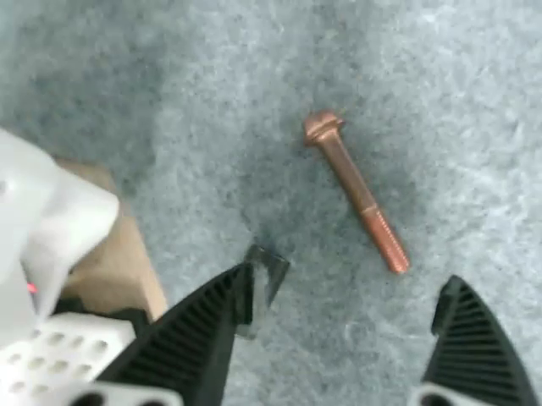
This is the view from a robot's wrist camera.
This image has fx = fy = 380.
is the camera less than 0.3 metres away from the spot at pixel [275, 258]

yep

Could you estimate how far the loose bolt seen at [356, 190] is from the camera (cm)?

The camera is 15.4 centimetres from the loose bolt seen at [356, 190].

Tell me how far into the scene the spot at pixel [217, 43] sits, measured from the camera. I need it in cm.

Depth: 16.9 centimetres.

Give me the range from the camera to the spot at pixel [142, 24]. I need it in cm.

I'd say 17.0 centimetres.

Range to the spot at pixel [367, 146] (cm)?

That's 16.4 centimetres.

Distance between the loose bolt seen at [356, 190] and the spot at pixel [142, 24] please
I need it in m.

Just about 0.119 metres.

